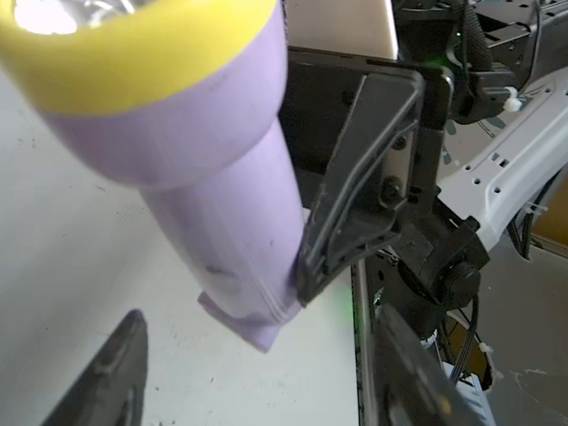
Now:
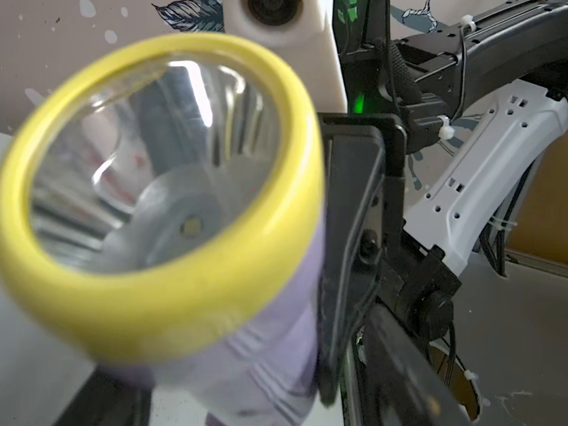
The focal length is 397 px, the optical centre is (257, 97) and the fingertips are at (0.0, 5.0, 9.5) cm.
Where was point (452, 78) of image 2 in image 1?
[524, 49]
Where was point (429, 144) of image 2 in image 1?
[488, 116]
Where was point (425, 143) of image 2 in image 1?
[487, 114]
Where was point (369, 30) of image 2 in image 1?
out of view
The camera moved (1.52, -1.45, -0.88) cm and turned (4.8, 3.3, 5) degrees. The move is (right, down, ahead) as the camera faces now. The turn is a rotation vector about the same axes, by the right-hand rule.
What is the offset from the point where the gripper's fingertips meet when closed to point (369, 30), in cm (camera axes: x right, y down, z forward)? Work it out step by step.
In image 1: out of view, so can't triangulate
Depth by eye ~ 24.7 cm
Right of the camera ~ 6.9 cm
Down from the camera ~ -3.9 cm
From the fingertips = (right, down, depth) - fingertips = (6.9, -3.9, 24.7) - (0.0, 5.0, 9.5) = (6.9, -8.9, 15.2) cm
Between the fingers? no
